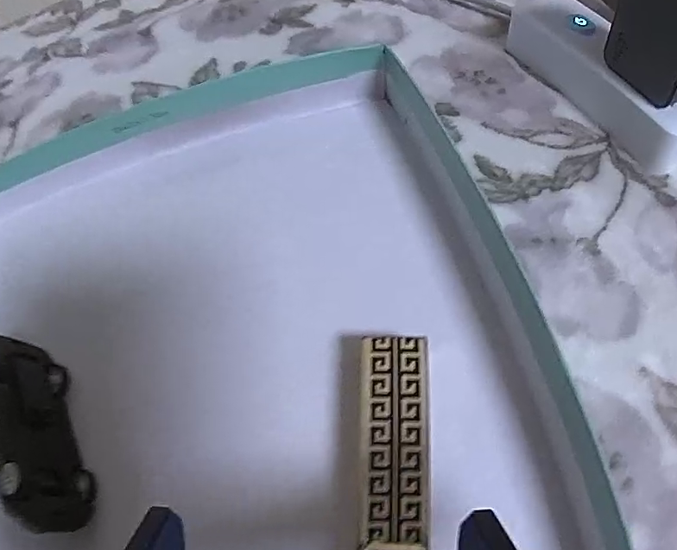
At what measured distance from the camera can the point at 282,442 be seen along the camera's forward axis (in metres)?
0.163

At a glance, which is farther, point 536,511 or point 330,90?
point 330,90

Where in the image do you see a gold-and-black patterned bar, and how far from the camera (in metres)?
[394, 459], 0.143 metres

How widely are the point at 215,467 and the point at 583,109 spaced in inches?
9.38

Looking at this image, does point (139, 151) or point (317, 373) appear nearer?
point (317, 373)

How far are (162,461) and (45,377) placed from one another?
55mm

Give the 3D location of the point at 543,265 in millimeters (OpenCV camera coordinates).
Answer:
(79, -6, 196)

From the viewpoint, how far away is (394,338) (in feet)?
0.535

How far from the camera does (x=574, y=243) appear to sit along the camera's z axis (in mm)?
201

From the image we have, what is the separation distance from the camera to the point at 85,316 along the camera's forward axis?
0.644ft

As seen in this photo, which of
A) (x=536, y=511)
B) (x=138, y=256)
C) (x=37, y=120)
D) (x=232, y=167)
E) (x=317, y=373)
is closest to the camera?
(x=536, y=511)

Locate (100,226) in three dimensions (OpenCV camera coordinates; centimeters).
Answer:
(-10.5, -2.5, 22.1)

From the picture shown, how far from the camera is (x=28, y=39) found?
0.346 metres

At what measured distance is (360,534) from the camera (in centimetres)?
13.3

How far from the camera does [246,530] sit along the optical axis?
148mm

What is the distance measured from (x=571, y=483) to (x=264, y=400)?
0.103 meters

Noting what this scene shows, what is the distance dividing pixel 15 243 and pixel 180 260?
0.310 feet

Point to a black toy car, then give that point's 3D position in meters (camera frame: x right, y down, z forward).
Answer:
[35, 438], at (-0.099, 0.050, 0.148)

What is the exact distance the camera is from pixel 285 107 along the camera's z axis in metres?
0.243
